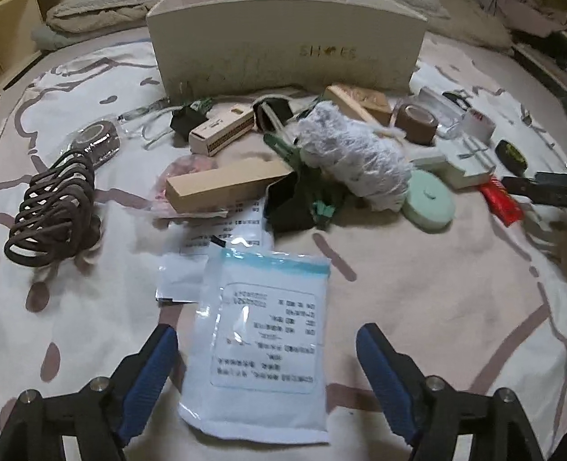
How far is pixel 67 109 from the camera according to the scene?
0.211 metres

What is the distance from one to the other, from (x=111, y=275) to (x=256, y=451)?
0.359ft

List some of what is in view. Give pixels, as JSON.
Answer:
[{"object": "brown coiled rack", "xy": [53, 213]}, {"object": "beige shoe box", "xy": [285, 47]}, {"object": "green disc", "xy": [429, 206]}, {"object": "blue strip", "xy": [263, 343]}]

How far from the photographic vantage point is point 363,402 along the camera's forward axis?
9.7 centimetres

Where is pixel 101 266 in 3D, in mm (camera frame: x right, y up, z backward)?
(-96, -18, -123)

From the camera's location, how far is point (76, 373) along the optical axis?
0.089 meters

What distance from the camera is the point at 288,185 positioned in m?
0.146

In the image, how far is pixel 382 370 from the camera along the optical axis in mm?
75

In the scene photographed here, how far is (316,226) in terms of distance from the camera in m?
0.148

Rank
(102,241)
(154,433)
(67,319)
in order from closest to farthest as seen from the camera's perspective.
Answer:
(154,433), (67,319), (102,241)

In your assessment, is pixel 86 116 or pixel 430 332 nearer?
pixel 430 332

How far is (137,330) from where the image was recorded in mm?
108

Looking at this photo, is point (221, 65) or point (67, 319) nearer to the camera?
point (67, 319)

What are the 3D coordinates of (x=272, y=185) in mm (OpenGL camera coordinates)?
(-5, 24, -144)

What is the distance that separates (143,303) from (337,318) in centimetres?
9.2

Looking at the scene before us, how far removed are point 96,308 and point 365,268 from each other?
0.138m

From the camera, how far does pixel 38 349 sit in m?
0.090

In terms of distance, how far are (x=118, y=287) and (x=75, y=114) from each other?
0.731 ft
